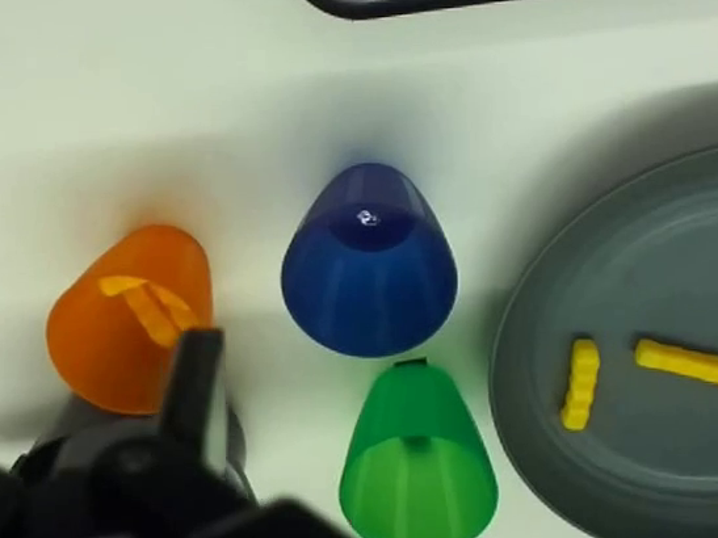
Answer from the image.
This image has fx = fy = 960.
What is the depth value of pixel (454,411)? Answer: around 19.8 inches
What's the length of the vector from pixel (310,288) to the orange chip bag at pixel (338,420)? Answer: not in the image
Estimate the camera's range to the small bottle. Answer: not in this picture
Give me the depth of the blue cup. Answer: around 19.4 inches
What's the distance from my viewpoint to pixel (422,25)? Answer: around 17.8 inches
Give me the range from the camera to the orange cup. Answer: around 19.0 inches
